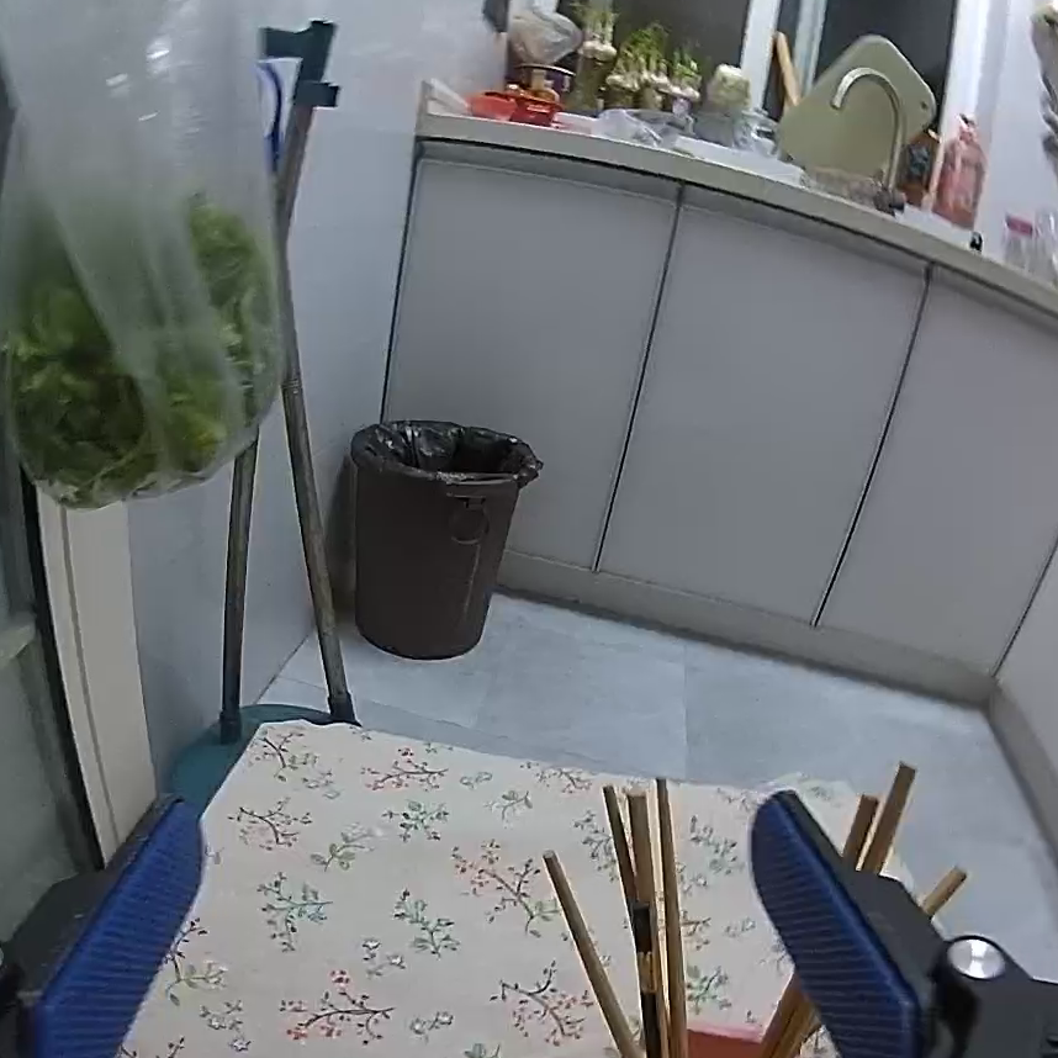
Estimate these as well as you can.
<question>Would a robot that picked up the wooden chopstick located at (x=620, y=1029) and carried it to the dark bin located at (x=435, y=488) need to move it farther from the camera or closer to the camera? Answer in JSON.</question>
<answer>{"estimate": "farther"}</answer>
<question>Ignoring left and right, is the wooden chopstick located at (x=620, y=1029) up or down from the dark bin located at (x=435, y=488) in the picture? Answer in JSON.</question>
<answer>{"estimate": "down"}</answer>
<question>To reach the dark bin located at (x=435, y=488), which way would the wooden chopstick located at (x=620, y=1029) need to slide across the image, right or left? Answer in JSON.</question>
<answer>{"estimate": "left"}</answer>
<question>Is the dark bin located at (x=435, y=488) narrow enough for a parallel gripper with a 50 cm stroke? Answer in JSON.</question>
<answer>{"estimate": true}</answer>
